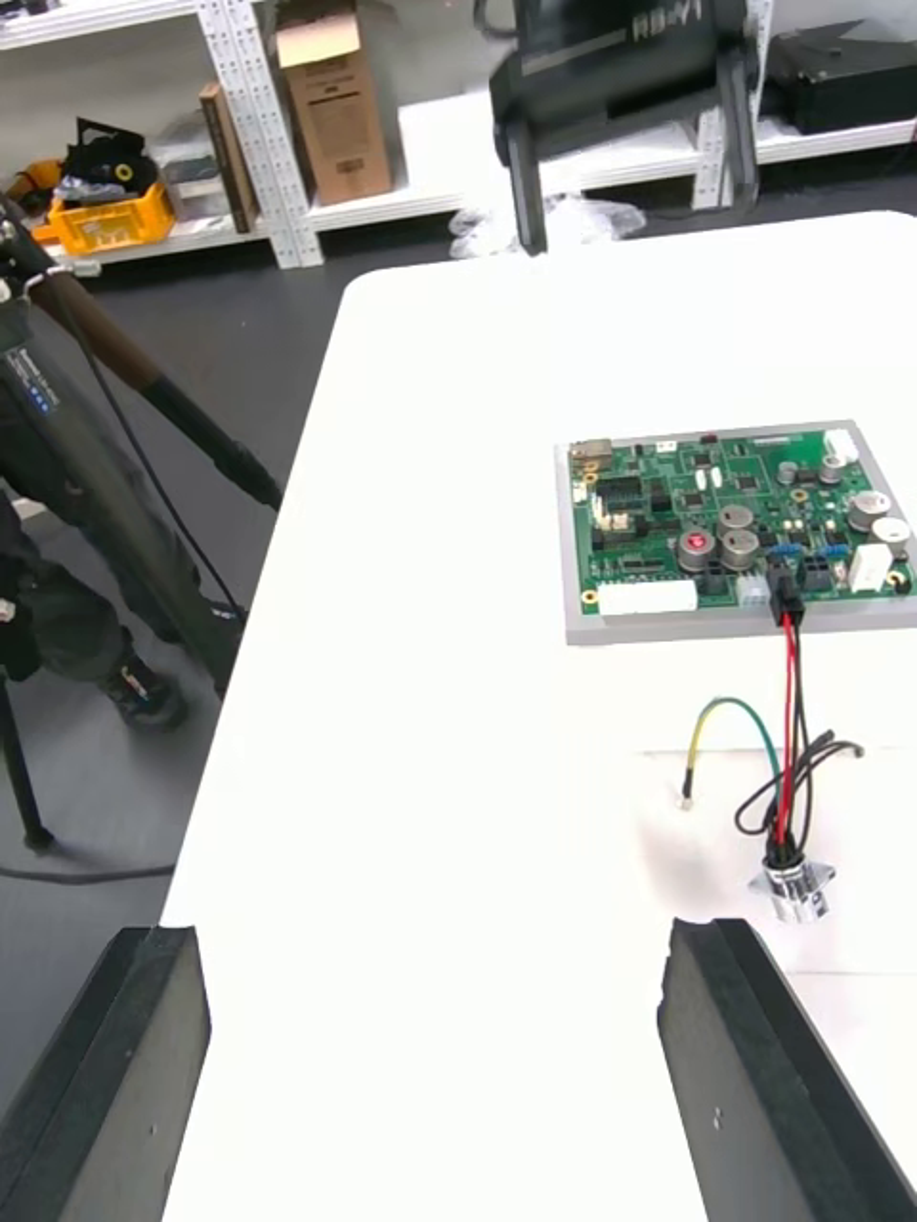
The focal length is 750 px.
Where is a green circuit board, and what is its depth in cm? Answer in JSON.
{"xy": [640, 510], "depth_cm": 46.2}
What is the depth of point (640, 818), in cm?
48.4
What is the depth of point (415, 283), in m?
0.999
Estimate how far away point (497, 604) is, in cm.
61.5
